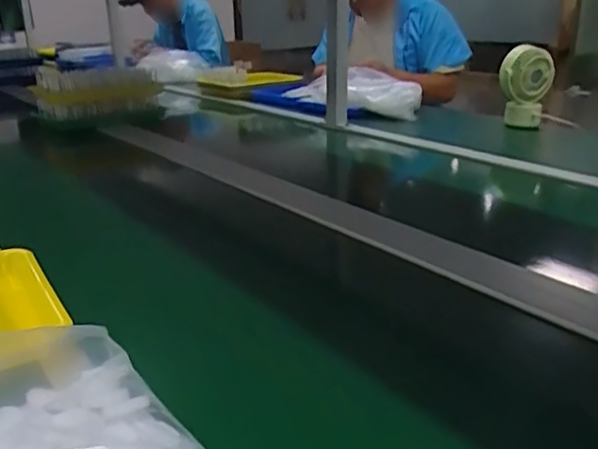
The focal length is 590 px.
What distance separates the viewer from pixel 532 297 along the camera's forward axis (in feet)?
2.27

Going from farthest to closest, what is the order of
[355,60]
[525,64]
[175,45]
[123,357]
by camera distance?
1. [175,45]
2. [355,60]
3. [525,64]
4. [123,357]

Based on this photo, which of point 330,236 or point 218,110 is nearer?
point 330,236

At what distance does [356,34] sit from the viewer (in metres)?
1.86

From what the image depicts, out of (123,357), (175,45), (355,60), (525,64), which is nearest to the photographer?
(123,357)

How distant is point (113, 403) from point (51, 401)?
49 millimetres

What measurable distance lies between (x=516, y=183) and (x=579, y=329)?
0.96 m

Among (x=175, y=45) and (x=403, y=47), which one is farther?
(x=175, y=45)

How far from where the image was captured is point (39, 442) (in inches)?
15.05

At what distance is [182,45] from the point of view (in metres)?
2.27

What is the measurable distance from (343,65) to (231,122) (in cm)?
79.0

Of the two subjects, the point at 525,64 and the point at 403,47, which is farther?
the point at 403,47

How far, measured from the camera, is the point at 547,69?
1.42 m

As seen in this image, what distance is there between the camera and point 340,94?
1.45 m

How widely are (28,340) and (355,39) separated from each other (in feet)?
5.19

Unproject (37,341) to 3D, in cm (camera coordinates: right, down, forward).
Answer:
(-21.0, 9.4, 47.7)

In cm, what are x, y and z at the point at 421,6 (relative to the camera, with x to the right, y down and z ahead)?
(39.3, -70.3, 191.2)

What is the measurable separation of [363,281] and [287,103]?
717mm

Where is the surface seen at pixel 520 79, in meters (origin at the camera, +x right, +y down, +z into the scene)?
(0.525, -0.344, 1.410)

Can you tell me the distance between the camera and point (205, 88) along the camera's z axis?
2021mm

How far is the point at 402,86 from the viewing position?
60.71 inches

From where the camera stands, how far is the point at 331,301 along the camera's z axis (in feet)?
5.15

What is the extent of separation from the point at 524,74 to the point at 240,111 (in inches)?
39.34
